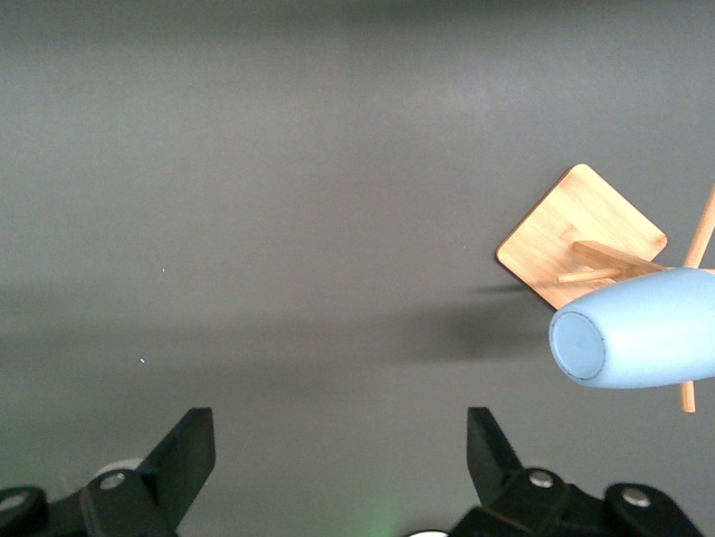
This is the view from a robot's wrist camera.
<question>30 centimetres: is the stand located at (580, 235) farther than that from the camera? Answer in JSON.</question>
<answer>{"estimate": true}</answer>
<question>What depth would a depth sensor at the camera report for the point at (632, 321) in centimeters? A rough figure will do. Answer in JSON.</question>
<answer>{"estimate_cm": 26}</answer>
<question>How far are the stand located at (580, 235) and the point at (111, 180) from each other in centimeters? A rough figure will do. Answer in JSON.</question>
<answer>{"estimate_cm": 64}</answer>
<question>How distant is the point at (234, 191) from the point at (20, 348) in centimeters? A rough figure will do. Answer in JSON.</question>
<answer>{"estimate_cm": 43}</answer>
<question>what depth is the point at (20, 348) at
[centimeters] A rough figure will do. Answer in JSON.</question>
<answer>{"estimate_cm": 67}</answer>
